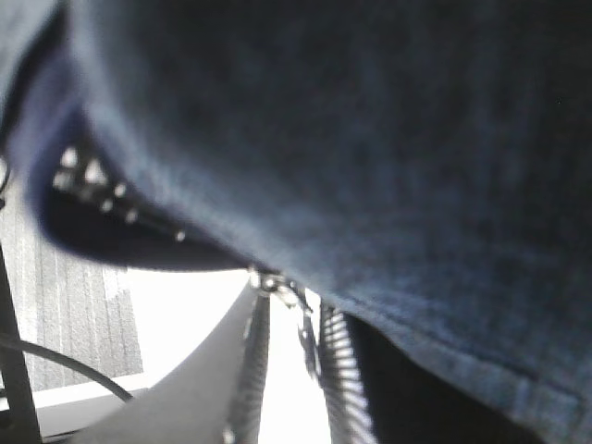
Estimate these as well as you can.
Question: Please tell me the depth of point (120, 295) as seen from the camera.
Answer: About 49 inches

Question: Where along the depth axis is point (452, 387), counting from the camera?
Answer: About 3 inches

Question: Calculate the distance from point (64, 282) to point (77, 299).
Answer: About 4 inches

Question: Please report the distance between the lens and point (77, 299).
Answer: About 52 inches

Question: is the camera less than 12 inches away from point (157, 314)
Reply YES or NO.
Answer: YES

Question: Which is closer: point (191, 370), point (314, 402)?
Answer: Point (191, 370)

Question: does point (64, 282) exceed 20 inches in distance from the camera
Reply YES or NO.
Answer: YES

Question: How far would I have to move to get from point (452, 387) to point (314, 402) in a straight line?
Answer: About 4 inches

